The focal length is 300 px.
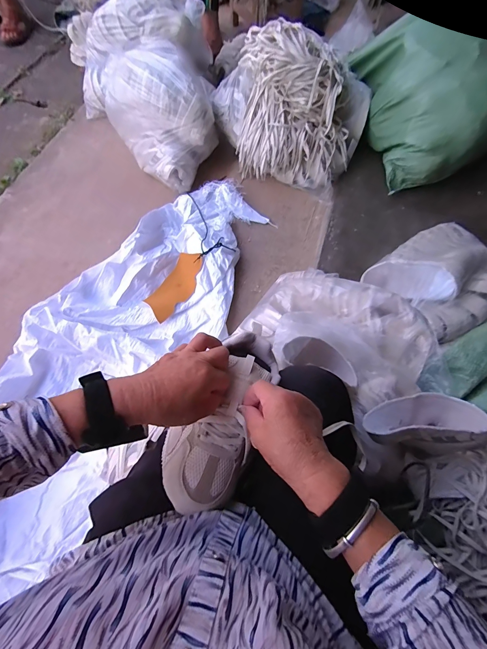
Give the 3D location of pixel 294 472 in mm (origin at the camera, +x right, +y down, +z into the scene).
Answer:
(48, 138, 284)

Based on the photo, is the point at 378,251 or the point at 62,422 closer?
the point at 62,422

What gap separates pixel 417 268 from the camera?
30.10 inches

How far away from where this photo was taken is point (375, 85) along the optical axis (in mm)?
1086

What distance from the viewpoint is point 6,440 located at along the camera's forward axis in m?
0.237

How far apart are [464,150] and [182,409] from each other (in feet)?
3.834

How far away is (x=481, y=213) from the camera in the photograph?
3.569 ft

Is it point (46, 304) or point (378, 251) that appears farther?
point (378, 251)

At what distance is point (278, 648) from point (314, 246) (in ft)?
3.159

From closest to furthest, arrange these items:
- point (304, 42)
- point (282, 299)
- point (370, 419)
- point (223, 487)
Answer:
point (223, 487), point (370, 419), point (282, 299), point (304, 42)

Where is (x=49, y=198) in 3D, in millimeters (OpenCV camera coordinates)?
(-728, -473, 1133)

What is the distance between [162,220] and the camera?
1.010 metres

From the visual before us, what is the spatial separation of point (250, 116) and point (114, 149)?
1.858 feet

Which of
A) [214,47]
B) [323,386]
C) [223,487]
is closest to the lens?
[223,487]

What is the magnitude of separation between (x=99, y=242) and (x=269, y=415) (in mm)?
988

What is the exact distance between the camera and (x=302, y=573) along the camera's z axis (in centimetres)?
32.6

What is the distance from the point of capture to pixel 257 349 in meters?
0.434

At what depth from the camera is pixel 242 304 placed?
933 mm

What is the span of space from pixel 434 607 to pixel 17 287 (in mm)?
1152

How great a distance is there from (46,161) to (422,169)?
1415 mm

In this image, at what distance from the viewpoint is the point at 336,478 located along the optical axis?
0.274 metres

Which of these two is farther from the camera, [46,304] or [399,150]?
[399,150]

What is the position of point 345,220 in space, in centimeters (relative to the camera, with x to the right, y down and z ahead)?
(35.0, -35.6, 103.9)
